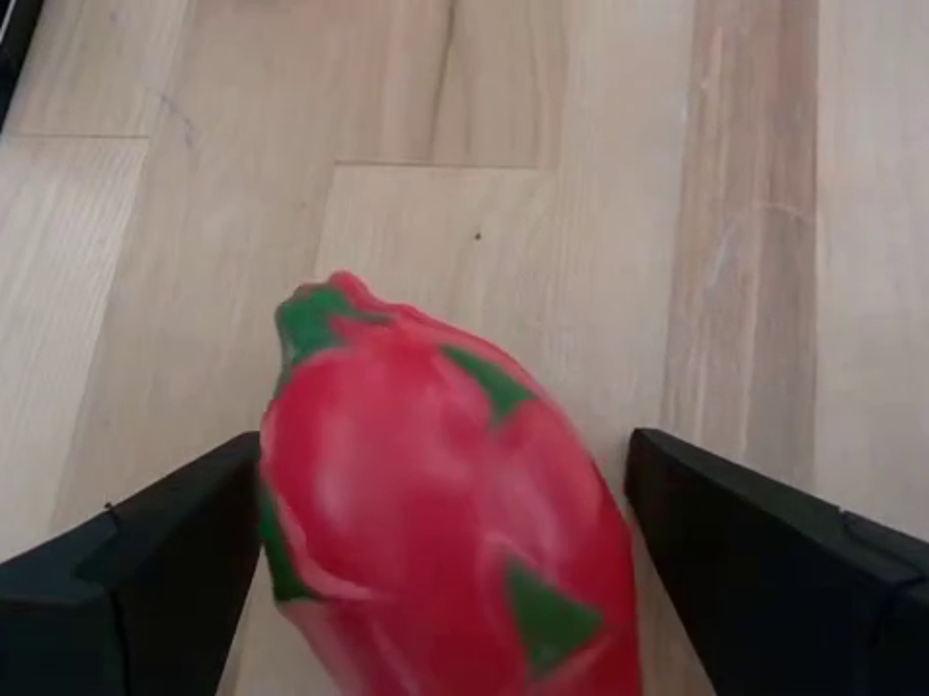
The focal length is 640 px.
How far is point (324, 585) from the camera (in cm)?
7.2
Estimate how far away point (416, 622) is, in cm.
7.0
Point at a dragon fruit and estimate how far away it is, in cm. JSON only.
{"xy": [432, 521], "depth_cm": 7.1}
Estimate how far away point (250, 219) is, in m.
0.137
